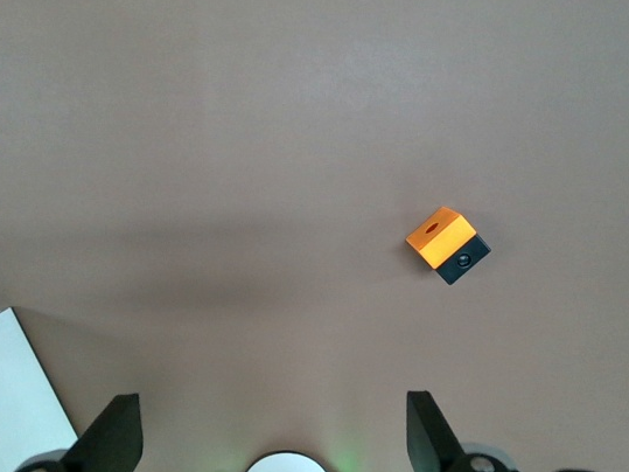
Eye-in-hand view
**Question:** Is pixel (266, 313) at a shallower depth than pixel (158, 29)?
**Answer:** no

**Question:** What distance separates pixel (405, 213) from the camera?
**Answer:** approximately 0.647m

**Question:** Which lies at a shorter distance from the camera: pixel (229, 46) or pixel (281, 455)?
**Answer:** pixel (229, 46)

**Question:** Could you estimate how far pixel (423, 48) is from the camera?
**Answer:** approximately 0.600m

